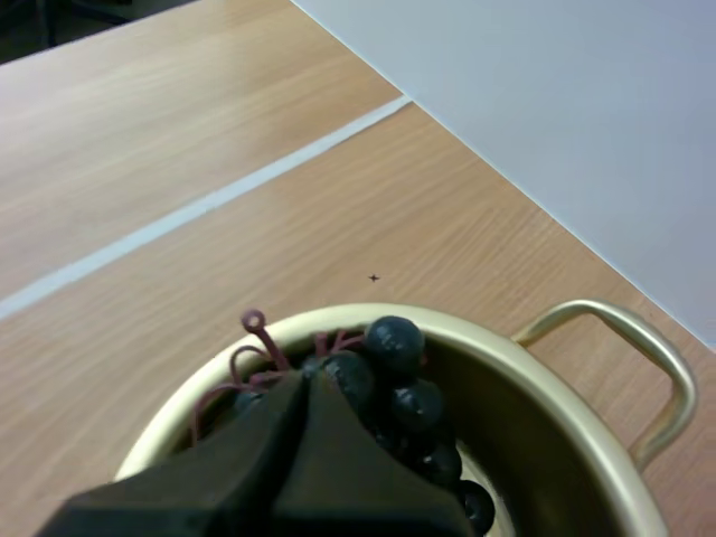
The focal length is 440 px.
Question: How much depth separates the spot at pixel (x=534, y=363) from the spot at pixel (x=220, y=60), in cm? Roughly is fine. Answer in JSON.
Answer: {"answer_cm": 20}

Question: Tell me whether the spot at pixel (x=66, y=278) is closer to the camera than the grapes located at (x=392, y=379). Answer in JSON.
Answer: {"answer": false}

Question: Please determine how far apart the grapes located at (x=392, y=379) and the pot located at (x=536, y=425) are. [cm] Roughly is fine. Answer in JSON.
Answer: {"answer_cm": 5}

Question: how far is the spot at pixel (x=220, y=60) from the spot at pixel (x=133, y=423) in real life
[cm] Roughly is fine. Answer in JSON.
Answer: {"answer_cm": 28}

Question: How far into the scene is the pot located at (x=536, y=425), counting from the camera, in cm? Roughly is fine. Answer in JSON.
Answer: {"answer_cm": 14}

